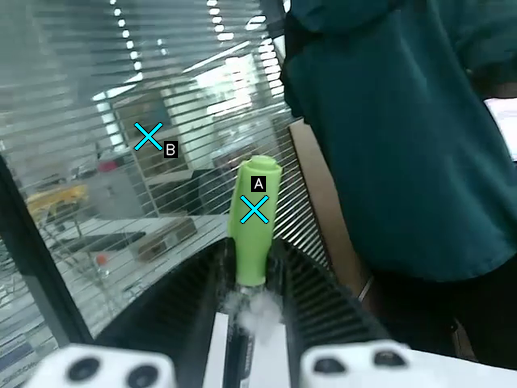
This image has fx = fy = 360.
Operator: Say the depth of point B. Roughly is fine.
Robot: That's 85 cm.
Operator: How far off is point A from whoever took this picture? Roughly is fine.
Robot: Point A sits about 13 cm away.
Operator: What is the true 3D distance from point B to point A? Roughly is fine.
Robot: 78 cm or so.
